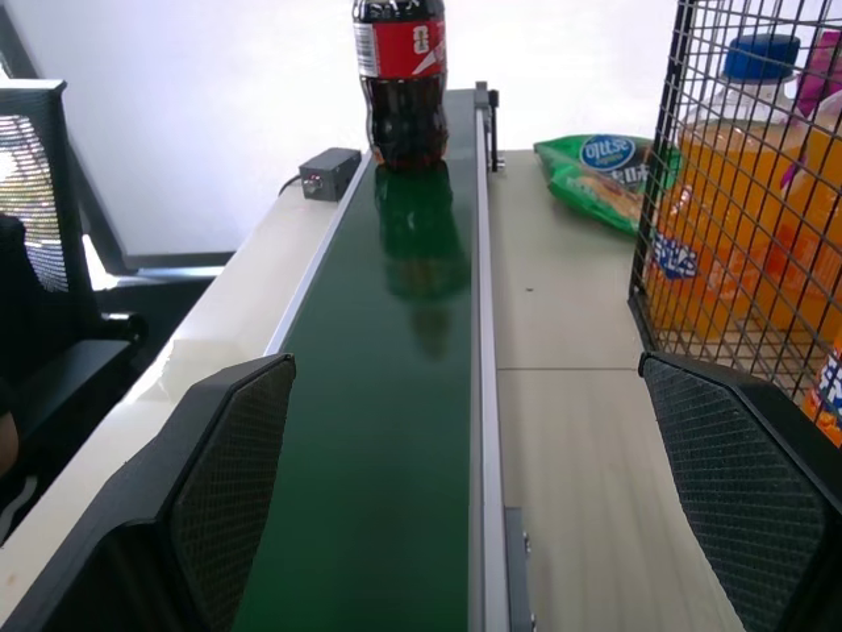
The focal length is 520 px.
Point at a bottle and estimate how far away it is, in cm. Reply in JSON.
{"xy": [401, 53], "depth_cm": 33.2}
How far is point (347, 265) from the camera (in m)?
0.28
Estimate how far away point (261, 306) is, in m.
0.39
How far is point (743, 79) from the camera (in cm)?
23.6
